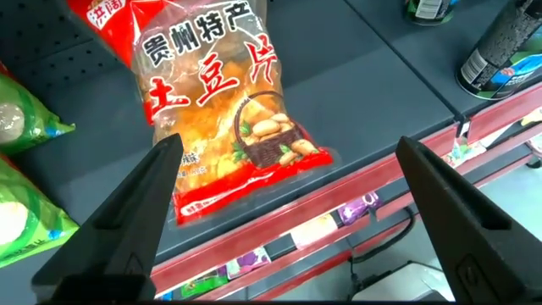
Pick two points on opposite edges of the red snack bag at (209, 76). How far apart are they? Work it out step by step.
True size ≈ 14.9 cm
Edge pixels: (144, 109), (272, 46)
Size in the image = √((272 - 144)² + (109 - 46)²) = 143 px
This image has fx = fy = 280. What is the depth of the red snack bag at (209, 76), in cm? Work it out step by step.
Depth = focal length × true size / size in the image = 280 × 14.9 / 143 = 29.2 cm
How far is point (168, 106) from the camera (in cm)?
28.2
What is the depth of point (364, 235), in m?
1.062
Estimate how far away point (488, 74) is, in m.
0.316
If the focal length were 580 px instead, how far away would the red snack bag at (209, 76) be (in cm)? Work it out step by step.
Depth = focal length × true size / size in the image = 580 × 14.9 / 143 = 60.4 cm
